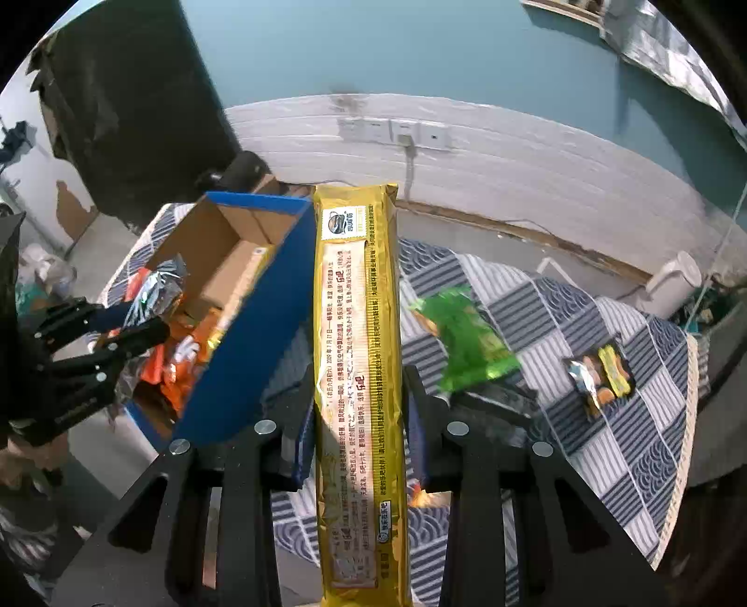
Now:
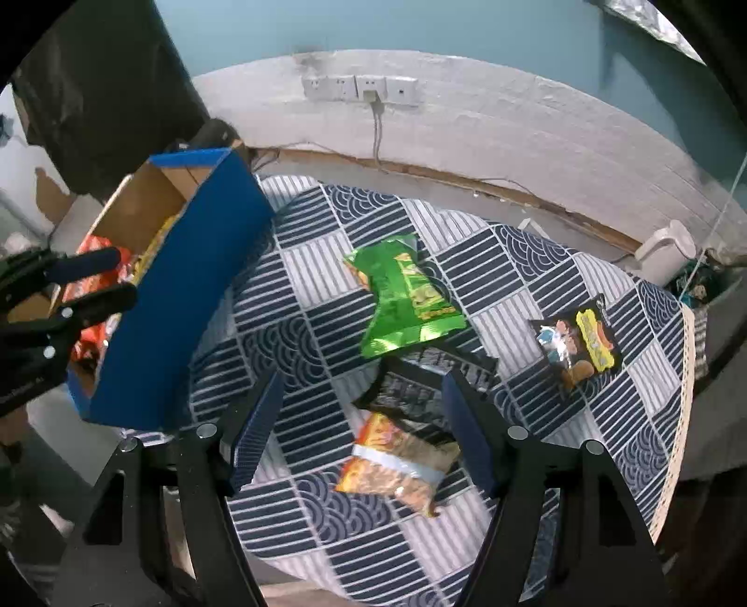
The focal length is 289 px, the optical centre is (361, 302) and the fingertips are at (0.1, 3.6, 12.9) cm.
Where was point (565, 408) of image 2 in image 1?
[590, 428]
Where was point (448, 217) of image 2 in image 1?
[496, 271]
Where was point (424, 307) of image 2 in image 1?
[489, 352]
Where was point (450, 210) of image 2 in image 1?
[496, 264]
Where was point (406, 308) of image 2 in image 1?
[475, 352]
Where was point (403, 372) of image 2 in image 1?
[467, 404]
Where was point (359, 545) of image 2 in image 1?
[427, 553]
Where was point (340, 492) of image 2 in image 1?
[414, 508]
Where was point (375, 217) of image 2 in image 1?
[435, 270]
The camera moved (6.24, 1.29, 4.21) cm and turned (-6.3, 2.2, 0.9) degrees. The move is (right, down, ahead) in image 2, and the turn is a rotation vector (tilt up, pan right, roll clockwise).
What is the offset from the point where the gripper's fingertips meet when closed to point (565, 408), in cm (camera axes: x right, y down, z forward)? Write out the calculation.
Same point in image 1: (590, 428)
Lens distortion: too large to triangulate
Depth by eye ≈ 22.1 cm
Right of the camera ≈ 20.4 cm
Down from the camera ≈ 10.6 cm
Offset = (right, down, depth) - fingertips = (20.4, 10.6, 22.1) - (0.1, 3.6, 12.9) = (20.3, 7.0, 9.2) cm
Between the fingers? no
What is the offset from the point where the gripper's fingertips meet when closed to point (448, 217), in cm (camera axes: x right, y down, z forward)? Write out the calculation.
Same point in image 1: (496, 271)
Lens distortion: too large to triangulate
Depth by eye ≈ 29.4 cm
Right of the camera ≈ 9.4 cm
Down from the camera ≈ -9.2 cm
Offset = (right, down, depth) - fingertips = (9.4, -9.2, 29.4) - (0.1, 3.6, 12.9) = (9.3, -12.8, 16.5) cm
Between the fingers? no
